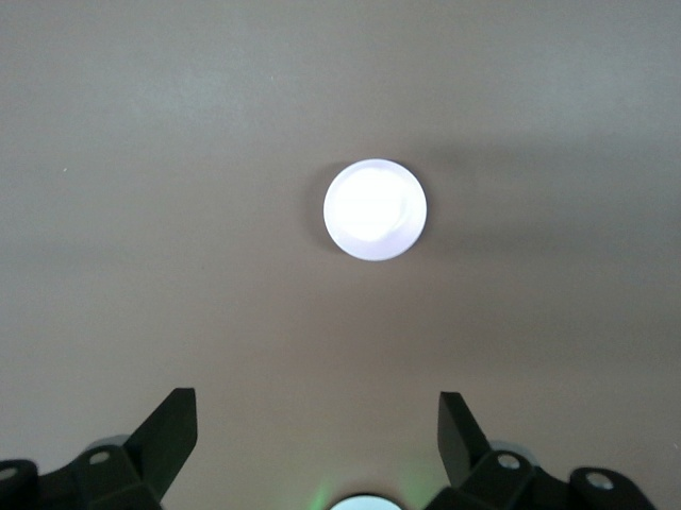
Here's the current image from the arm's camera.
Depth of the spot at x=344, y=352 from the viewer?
approx. 0.584 m
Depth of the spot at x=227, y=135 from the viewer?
approx. 0.495 m
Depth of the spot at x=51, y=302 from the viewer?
approx. 0.562 m
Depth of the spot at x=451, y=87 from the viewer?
approx. 0.477 m
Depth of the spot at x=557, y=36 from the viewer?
approx. 0.459 m
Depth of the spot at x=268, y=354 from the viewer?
approx. 0.586 m
